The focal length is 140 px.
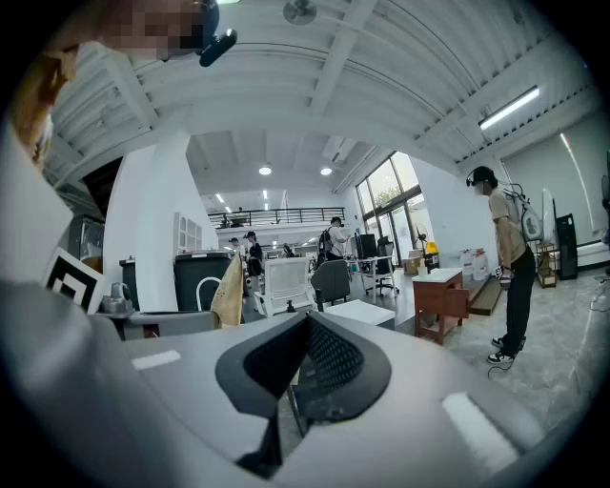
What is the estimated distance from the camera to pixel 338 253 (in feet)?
8.58

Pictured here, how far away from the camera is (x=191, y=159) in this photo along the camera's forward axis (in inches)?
173.50

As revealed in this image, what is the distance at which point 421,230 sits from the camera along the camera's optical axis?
3804mm

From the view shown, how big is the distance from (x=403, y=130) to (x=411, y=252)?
353.8 cm

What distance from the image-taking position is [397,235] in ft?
15.93

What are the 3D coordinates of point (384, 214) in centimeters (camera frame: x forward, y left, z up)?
(536.5, -311.7, 109.9)

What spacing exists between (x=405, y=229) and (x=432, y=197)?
1556 mm

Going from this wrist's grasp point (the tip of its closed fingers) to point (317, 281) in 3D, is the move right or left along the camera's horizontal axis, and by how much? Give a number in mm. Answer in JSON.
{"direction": "right", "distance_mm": 104}

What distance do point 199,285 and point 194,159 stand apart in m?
6.60

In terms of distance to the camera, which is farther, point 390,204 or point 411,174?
point 390,204

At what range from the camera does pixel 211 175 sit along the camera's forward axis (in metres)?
5.26

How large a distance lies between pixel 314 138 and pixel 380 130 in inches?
161.72

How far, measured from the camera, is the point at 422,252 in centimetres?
350.4

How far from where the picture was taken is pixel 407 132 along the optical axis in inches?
64.03

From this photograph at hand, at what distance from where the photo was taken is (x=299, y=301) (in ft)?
4.30

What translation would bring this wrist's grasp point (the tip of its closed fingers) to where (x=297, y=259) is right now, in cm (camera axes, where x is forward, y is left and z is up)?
(120.5, 8.4, -11.1)

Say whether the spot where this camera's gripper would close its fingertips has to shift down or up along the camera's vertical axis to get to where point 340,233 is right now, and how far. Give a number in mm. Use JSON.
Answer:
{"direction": "up", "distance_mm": 219}

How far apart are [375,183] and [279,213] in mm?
4584

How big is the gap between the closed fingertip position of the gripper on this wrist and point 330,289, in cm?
136.4

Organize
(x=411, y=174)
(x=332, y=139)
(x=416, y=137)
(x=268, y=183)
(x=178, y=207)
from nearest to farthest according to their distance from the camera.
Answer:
(x=416, y=137) → (x=178, y=207) → (x=411, y=174) → (x=332, y=139) → (x=268, y=183)

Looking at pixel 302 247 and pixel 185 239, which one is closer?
pixel 185 239

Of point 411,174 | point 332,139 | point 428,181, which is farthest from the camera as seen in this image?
point 332,139

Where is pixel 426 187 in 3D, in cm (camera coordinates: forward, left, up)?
(327.7, -340.9, 157.2)

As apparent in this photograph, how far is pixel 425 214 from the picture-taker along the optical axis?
3.72 meters

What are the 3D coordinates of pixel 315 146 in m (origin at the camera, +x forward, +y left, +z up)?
(5.170, -0.332, 3.874)

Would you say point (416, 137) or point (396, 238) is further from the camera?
point (396, 238)

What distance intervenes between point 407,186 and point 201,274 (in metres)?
5.80
